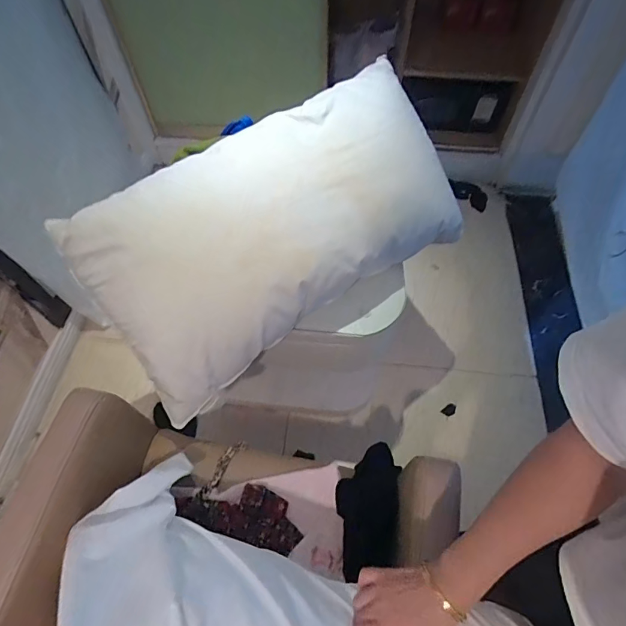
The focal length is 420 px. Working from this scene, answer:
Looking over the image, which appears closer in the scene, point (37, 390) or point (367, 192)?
point (367, 192)

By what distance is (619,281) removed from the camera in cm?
96.0

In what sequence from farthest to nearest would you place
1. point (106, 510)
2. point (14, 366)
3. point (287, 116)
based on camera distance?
point (14, 366) → point (287, 116) → point (106, 510)

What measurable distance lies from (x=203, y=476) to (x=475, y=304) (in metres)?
1.085

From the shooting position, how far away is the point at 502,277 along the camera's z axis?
1534 mm

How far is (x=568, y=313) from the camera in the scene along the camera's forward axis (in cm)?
143.4

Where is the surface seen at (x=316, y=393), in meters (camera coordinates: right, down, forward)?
(0.010, 0.242, 1.264)

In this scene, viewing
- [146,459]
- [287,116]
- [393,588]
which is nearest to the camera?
[393,588]

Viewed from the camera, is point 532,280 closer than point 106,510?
No

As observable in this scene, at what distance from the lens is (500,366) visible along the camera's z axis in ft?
4.590

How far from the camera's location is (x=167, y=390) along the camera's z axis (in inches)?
29.36

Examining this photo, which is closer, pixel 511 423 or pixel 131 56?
pixel 511 423

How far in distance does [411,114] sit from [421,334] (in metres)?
0.750

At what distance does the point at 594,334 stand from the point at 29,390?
55.43 inches

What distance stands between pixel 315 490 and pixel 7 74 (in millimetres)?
1265

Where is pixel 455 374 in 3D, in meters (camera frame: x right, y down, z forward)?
(0.445, 0.192, 1.306)

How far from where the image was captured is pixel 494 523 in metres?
0.397

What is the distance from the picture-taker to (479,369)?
140.4cm

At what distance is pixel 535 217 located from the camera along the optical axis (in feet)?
5.174

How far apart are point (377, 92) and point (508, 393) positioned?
99.7 cm

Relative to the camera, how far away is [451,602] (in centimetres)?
40.6

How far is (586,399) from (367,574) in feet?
1.011

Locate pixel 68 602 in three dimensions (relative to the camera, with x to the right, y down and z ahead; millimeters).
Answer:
(-276, 326, 471)
